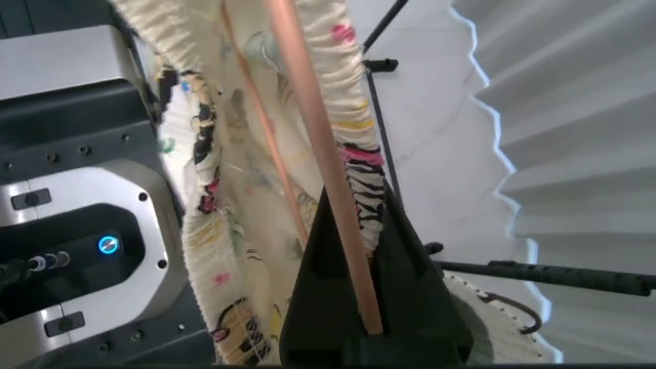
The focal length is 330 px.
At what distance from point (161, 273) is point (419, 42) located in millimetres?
1357

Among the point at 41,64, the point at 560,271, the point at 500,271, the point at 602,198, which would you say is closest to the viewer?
the point at 41,64

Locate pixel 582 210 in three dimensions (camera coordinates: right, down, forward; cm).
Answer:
(87.0, 9.8, 111.7)

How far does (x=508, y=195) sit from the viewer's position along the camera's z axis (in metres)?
1.346

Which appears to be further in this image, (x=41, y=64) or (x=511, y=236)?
(x=511, y=236)

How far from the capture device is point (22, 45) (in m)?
0.273

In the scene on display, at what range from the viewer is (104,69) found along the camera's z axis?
283 mm

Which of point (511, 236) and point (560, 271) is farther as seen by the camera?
point (511, 236)

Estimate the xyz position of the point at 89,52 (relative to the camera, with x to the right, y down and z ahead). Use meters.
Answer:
(-0.202, -0.110, 0.282)

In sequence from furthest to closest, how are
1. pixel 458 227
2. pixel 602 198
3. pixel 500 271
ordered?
pixel 458 227 > pixel 602 198 > pixel 500 271

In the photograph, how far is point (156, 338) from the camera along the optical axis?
0.959 feet

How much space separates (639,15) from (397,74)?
700 mm

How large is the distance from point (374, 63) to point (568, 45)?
0.639 meters

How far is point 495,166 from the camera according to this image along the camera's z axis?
138.1cm

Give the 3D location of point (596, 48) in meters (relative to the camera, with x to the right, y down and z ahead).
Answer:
(0.839, -0.413, 1.026)

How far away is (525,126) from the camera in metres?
1.283

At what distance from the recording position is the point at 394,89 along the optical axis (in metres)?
1.274

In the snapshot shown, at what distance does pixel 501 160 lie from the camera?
4.578 ft

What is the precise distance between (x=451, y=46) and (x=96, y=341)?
1.522 m

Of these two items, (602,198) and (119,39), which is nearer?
(119,39)

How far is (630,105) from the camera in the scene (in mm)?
955

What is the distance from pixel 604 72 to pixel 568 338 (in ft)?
3.125

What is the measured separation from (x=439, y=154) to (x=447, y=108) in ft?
0.669
